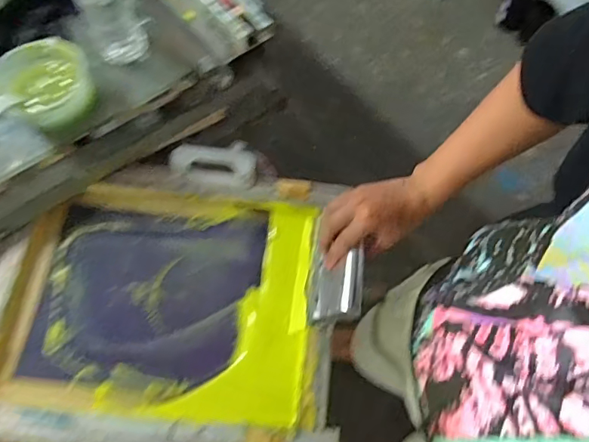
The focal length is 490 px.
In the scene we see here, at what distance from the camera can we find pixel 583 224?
0.252m

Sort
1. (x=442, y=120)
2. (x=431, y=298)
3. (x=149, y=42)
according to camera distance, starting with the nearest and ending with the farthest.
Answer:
(x=431, y=298), (x=149, y=42), (x=442, y=120)

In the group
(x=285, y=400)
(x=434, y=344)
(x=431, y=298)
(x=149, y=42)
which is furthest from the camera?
(x=149, y=42)

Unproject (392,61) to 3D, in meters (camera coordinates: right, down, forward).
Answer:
(0.368, -0.600, 1.750)

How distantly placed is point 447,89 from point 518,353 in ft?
5.024

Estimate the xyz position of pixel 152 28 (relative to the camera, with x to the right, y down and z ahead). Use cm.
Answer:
(-22.4, -30.5, 75.9)

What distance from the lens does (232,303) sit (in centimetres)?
73.8

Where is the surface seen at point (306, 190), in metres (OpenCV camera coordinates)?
(0.020, -0.050, 0.769)

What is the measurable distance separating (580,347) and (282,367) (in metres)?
0.473

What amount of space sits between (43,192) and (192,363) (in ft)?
1.030

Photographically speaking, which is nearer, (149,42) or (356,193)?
(356,193)

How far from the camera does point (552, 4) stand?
5.402 ft

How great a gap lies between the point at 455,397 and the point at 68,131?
585 mm

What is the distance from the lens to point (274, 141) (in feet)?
6.055

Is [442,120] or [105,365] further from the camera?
[442,120]

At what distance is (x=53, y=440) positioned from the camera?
0.649 m

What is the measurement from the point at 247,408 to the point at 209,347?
0.350 ft

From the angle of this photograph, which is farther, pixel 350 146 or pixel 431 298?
pixel 350 146

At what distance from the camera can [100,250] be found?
2.470ft

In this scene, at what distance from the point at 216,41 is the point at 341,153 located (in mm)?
1153

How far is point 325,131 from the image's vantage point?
179.4 cm

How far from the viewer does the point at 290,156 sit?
189.0 cm

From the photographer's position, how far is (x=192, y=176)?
74.3 centimetres
